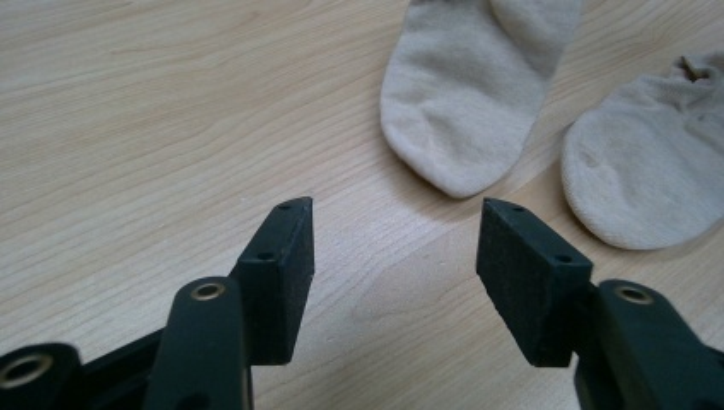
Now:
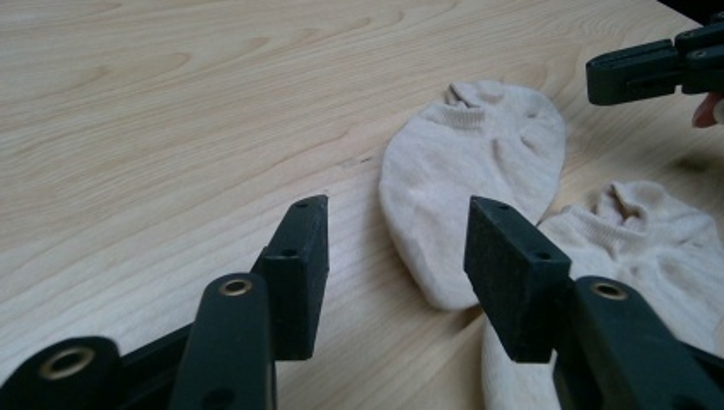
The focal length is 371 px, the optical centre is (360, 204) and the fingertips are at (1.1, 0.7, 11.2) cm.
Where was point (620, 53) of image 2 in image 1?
out of view
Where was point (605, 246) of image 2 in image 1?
[673, 103]
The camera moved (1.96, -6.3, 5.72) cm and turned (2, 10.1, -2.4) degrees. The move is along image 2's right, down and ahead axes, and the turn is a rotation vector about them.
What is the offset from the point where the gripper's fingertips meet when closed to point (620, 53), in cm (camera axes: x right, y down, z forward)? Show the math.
In image 1: out of view, so can't triangulate
Depth by eye ~ 20.6 cm
Right of the camera ~ 14.6 cm
Down from the camera ~ -8.5 cm
Offset = (right, down, depth) - fingertips = (14.6, -8.5, 20.6) - (1.1, 0.7, 11.2) = (13.5, -9.2, 9.4) cm
If I closed now, would that point be between the fingertips? no
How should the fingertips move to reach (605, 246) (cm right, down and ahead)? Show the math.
In image 1: (673, 103)
Lens distortion: small
Without the rotation = (673, 103) rotated by (-2, -10.1, 2.4) degrees = (576, 138)
Disparity in y = 138 - 246 = -108 px
Pixels from centre = 138 - 204 = -66 px
Depth = (focal length * move down - pixels from centre * move ahead) / disparity = (371 * (-6.3) - (-66) * 5.72) / (-108) = (-2337.3 - (-377.52)) / (-108) = -1959.78 / (-108) = 18.1 cm
Right of the camera ~ 12.1 cm
Down from the camera ~ 2.1 cm
Offset = (right, down, depth) - fingertips = (12.1, 2.1, 18.1) - (1.1, 0.7, 11.2) = (11.0, 1.4, 6.9) cm
If I closed now, would that point be between the fingertips? no
